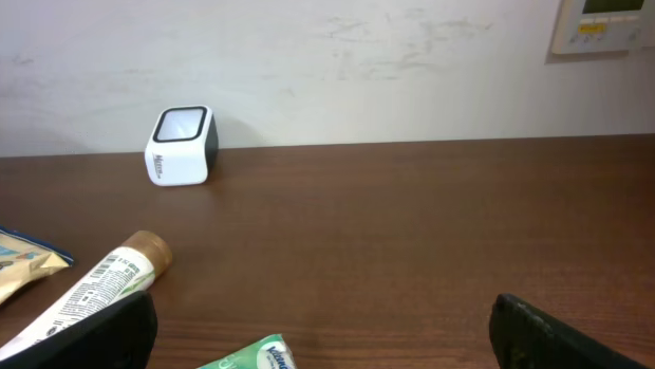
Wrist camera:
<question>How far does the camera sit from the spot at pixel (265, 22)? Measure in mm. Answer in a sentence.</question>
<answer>It's 533 mm away.</answer>
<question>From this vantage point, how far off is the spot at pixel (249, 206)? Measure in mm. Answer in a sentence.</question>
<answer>It's roughly 460 mm from the lens.</answer>
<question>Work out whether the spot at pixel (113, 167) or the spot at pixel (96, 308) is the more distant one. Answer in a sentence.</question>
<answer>The spot at pixel (113, 167) lies farther out.</answer>
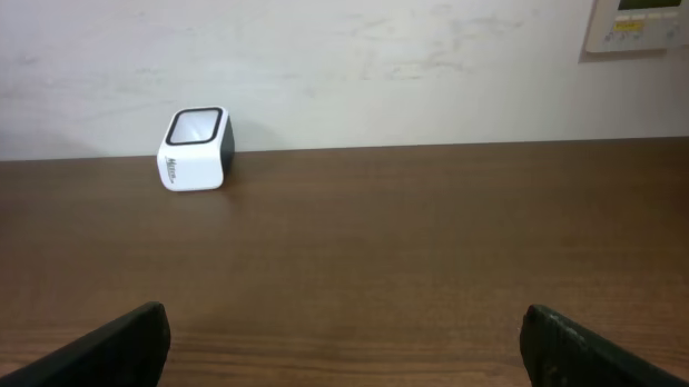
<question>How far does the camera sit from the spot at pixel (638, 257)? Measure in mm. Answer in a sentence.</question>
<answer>It's 352 mm away.</answer>
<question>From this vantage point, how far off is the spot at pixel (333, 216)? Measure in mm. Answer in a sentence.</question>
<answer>It's roughly 445 mm from the lens.</answer>
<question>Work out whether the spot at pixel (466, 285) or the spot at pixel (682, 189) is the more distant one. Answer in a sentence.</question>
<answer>The spot at pixel (682, 189) lies farther out.</answer>
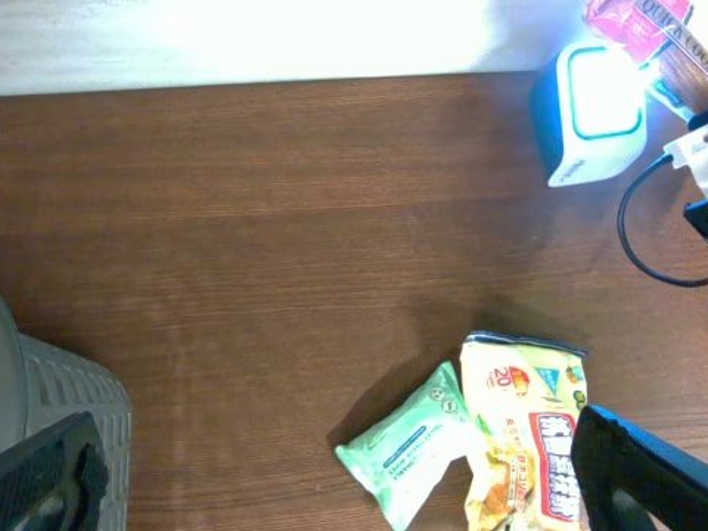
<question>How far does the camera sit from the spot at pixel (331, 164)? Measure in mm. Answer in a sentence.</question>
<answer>It's 501 mm away.</answer>
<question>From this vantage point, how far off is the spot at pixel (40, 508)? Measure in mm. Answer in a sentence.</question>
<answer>It's roughly 80 mm from the lens.</answer>
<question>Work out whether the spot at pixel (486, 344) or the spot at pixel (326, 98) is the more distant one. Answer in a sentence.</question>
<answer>The spot at pixel (326, 98) lies farther out.</answer>
